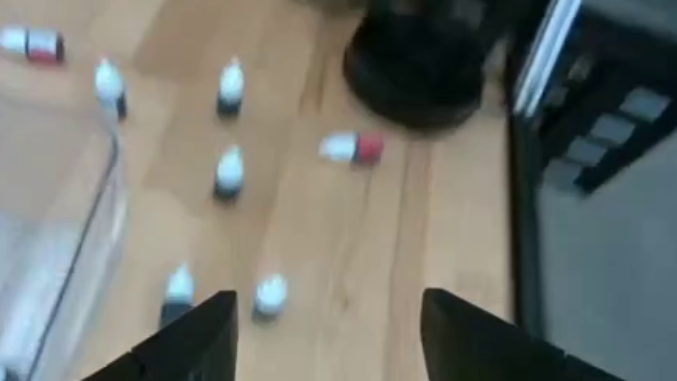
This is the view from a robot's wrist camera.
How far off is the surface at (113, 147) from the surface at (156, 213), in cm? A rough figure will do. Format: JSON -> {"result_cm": 6}
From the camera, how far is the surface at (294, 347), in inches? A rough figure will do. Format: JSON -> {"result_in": 13}
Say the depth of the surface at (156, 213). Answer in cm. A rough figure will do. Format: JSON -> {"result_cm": 34}
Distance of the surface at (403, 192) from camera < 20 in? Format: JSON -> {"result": true}
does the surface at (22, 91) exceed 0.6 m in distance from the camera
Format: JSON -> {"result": false}
